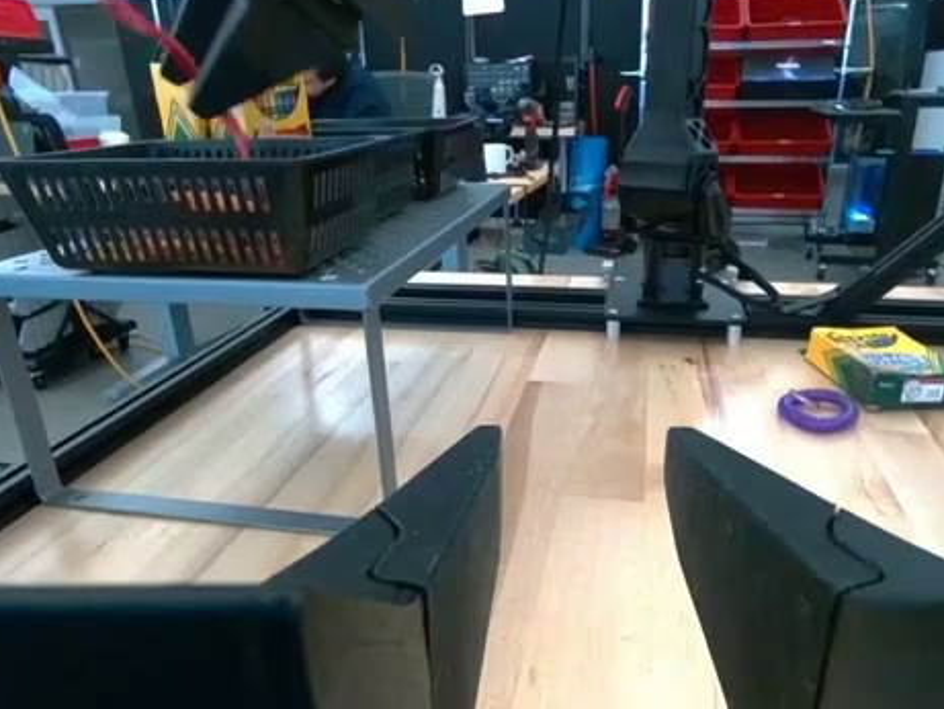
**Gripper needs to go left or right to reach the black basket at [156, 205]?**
left

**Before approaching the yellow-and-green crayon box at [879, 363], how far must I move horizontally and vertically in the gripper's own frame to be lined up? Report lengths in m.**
0.241 meters to the right and 0.118 meters down

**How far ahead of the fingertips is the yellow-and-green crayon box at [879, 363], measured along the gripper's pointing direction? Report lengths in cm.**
34.5 centimeters

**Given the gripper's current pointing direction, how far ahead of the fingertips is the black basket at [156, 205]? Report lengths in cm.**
19.4 centimeters

